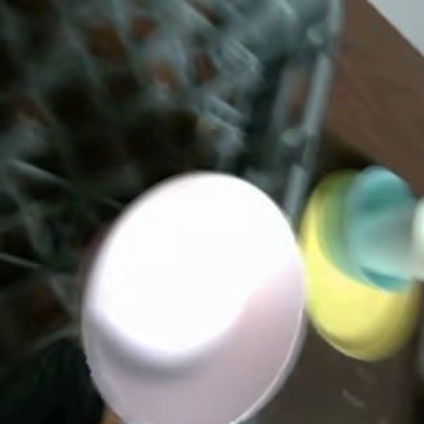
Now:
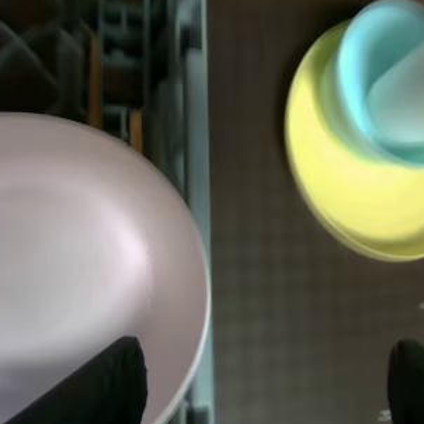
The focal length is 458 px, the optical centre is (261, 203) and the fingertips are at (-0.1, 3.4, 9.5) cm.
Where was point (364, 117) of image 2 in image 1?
[354, 243]
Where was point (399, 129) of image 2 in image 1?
[371, 259]
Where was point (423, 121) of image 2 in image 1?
[390, 258]
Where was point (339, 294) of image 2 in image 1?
[300, 366]
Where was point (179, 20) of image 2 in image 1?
[284, 141]
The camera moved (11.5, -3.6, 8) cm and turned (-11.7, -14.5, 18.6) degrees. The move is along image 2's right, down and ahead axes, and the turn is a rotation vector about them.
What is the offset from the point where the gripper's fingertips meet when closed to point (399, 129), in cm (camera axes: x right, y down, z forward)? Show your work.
Same point in image 1: (371, 259)
Lens distortion: small
Corrected for the turn = (371, 259) rotated by (11.7, 14.5, -18.6) degrees = (502, 105)
Parallax in x = 502 - 399 = 103 px
Pixels from centre = 502 - 261 = 241 px
Depth = (focal length * move right - pixels from centre * move ahead) / parallax = (458 * 11.5 - 241 * 8) / 103 = (5267 - 1928) / 103 = 3339 / 103 = 32.4 cm
Right of the camera = (x - centre x) * depth / focal length = (399 - 261) * 32.4 / 458 = 9.8 cm
Down from the camera = (y - centre y) * depth / focal length = (129 - 203) * 32.4 / 458 = -5.2 cm
From the fingertips = (right, down, depth) - fingertips = (9.8, -5.2, 32.4) - (-0.1, 3.4, 9.5) = (9.9, -8.6, 22.9) cm
Between the fingers? no
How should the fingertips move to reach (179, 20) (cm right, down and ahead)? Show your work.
Same point in image 1: (284, 141)
Lens distortion: small
Corrected for the turn = (284, 141) rotated by (11.7, 14.5, -18.6) degrees = (367, 14)
Parallax in x = 367 - 179 = 188 px
Pixels from centre = 367 - 261 = 106 px
Depth = (focal length * move right - pixels from centre * move ahead) / parallax = (458 * 11.5 - 106 * 8) / 188 = (5267 - 848) / 188 = 4419 / 188 = 23.5 cm
Right of the camera = (x - centre x) * depth / focal length = (179 - 261) * 23.5 / 458 = -4.2 cm
Down from the camera = (y - centre y) * depth / focal length = (20 - 203) * 23.5 / 458 = -9.4 cm
From the fingertips = (right, down, depth) - fingertips = (-4.2, -9.4, 23.5) - (-0.1, 3.4, 9.5) = (-4.1, -12.8, 14.0) cm
Between the fingers? no
